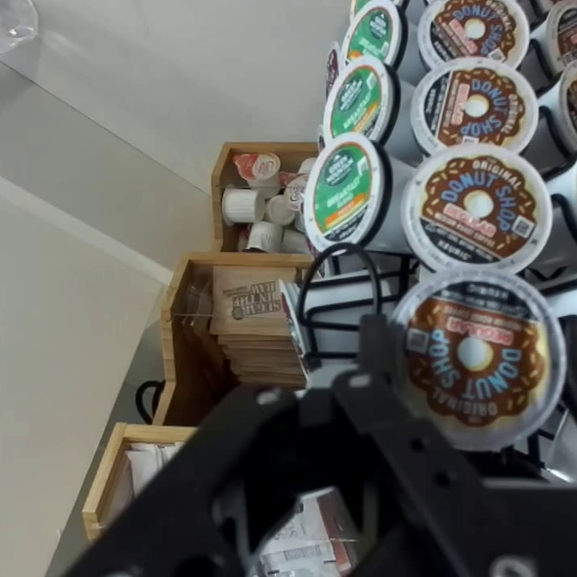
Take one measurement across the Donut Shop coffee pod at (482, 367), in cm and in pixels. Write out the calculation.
True span ~ 5.0 cm
Edge pixels: (467, 271), (495, 451)
Span in pixels = sqrt((495 - 467)**2 + (451 - 271)**2) = 182 px
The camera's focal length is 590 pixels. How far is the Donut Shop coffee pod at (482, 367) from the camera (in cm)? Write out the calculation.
Distance from the camera = focal length * true span / span in pixels = 590 * 5.0 / 182 = 16.2 cm
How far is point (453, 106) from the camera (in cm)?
23.6
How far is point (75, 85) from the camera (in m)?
0.497
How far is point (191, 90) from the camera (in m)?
0.489
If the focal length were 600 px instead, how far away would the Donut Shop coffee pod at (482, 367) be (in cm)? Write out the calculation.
Distance from the camera = focal length * true span / span in pixels = 600 * 5.0 / 182 = 16.5 cm
